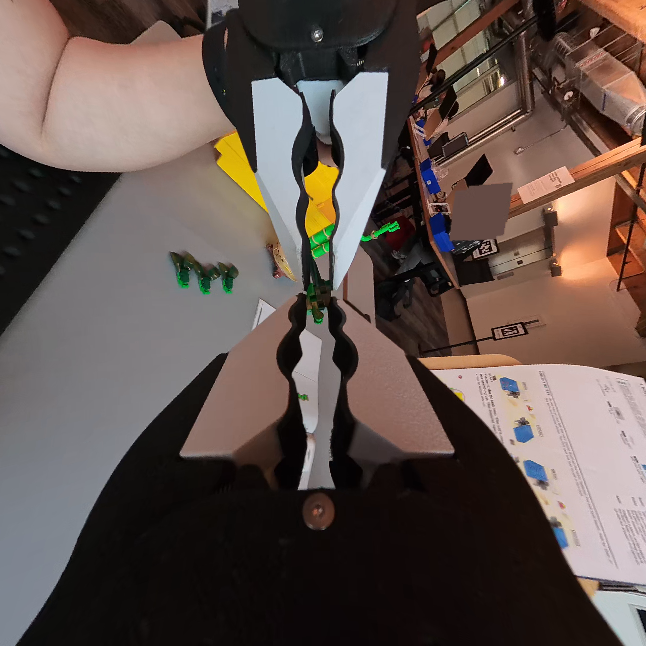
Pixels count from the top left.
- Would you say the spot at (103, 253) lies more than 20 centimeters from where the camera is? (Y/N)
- Y
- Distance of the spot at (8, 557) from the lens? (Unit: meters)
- 0.203 meters, roughly.
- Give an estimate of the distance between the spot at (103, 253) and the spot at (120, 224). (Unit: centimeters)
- Estimated: 4.8 centimeters.
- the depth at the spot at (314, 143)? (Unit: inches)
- That's 6.7 inches.
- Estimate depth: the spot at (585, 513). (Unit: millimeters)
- Estimated at 366 millimeters.
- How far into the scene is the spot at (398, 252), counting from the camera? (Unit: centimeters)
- About 336.7 centimeters.
